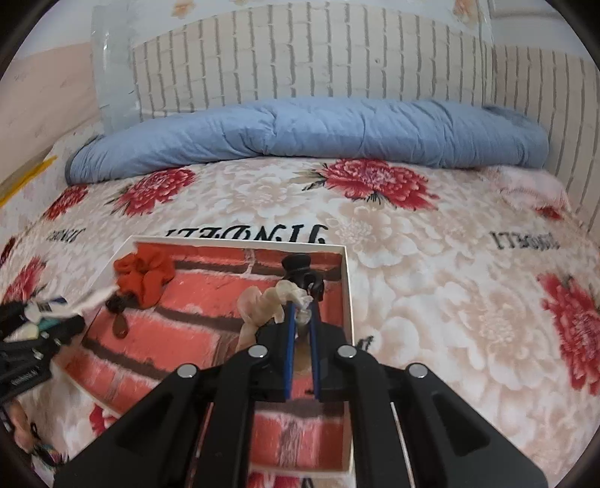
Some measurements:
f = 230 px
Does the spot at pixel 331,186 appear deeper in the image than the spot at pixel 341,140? No
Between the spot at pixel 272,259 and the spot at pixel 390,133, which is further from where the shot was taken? Measured from the camera, the farther of the spot at pixel 390,133 and the spot at pixel 272,259 is the spot at pixel 390,133.
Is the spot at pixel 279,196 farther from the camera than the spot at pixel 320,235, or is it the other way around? Out of the spot at pixel 279,196 and the spot at pixel 320,235, the one further from the camera is the spot at pixel 279,196.
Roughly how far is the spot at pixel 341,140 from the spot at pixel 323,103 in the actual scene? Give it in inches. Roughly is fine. The spot at pixel 341,140 and the spot at pixel 323,103 are 8 inches apart.
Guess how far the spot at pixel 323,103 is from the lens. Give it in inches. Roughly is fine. Seen from the camera, the spot at pixel 323,103 lies at a depth of 25 inches.
